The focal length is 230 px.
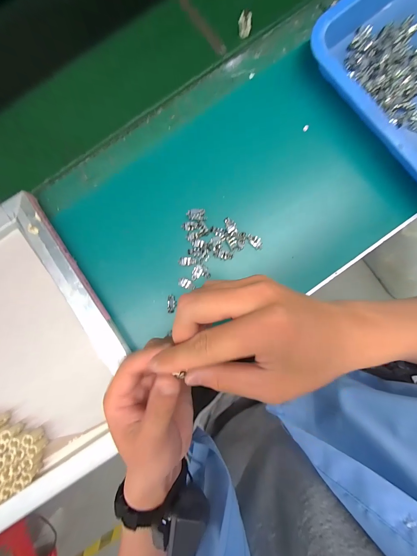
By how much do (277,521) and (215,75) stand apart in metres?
0.541

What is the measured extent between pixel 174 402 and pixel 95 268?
0.232m

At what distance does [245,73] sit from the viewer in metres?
0.338

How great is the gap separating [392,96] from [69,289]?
1.708ft

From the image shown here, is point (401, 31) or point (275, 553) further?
point (401, 31)

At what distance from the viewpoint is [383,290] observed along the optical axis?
1.009 m

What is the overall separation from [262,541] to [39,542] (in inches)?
60.49

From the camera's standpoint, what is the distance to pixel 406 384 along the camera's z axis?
236 mm

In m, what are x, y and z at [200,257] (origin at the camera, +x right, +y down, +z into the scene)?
(-0.012, -0.029, 0.318)

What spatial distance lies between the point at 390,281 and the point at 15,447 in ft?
4.069

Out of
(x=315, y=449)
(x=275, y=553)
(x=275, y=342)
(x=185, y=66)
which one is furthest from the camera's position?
(x=185, y=66)

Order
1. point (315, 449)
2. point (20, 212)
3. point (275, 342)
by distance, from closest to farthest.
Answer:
point (275, 342) → point (315, 449) → point (20, 212)

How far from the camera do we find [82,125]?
38.1 centimetres

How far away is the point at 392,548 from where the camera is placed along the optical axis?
0.145 metres

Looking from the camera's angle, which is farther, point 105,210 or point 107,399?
point 105,210

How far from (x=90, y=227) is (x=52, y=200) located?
7.5 cm

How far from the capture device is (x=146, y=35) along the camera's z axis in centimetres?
40.7

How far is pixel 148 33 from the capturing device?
0.408 meters

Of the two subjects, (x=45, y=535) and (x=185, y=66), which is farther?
(x=45, y=535)

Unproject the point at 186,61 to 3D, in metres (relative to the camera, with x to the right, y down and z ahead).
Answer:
(-0.044, -0.432, 0.449)

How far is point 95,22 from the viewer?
756 millimetres

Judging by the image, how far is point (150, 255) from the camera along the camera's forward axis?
370 mm

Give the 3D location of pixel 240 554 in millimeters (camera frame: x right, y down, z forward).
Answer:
(24, 208, 169)
